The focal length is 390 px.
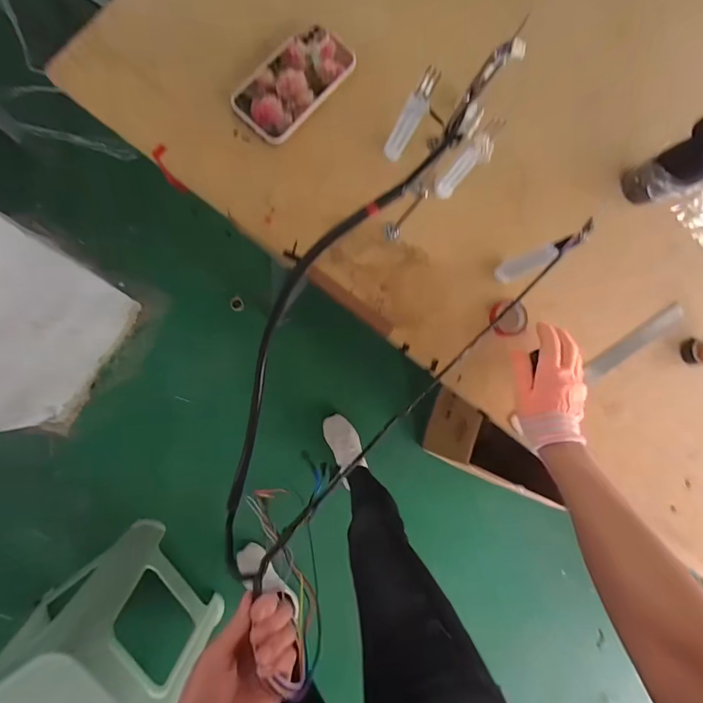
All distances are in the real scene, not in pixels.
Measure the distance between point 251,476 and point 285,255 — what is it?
0.905m

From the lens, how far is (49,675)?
65.4 cm

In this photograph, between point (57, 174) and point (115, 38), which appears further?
point (57, 174)

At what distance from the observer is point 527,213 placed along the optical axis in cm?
57.2

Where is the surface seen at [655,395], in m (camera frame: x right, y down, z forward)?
(0.448, 0.065, 0.579)

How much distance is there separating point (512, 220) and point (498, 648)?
1.056 m

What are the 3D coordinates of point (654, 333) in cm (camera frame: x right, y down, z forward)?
(45.1, -2.7, 58.5)

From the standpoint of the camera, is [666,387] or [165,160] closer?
[165,160]

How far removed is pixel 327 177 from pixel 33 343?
662 millimetres

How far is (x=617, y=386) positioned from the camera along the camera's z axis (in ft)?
1.891

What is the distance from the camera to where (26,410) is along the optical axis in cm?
85.1

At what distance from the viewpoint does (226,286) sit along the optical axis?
3.772ft

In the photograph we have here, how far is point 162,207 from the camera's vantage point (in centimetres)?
103.9

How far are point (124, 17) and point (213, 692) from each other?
66.6 cm

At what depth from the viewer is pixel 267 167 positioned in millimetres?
472

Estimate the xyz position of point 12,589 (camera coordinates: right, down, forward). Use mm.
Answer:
(-987, 692, 1097)

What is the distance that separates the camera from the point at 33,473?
1072 millimetres

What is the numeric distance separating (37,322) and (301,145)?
612 mm

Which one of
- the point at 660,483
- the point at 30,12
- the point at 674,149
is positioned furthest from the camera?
the point at 30,12

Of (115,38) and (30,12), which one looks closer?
(115,38)

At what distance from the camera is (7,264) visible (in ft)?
2.027

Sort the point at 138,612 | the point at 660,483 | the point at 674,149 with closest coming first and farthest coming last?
the point at 674,149
the point at 660,483
the point at 138,612

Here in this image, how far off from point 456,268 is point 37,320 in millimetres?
754
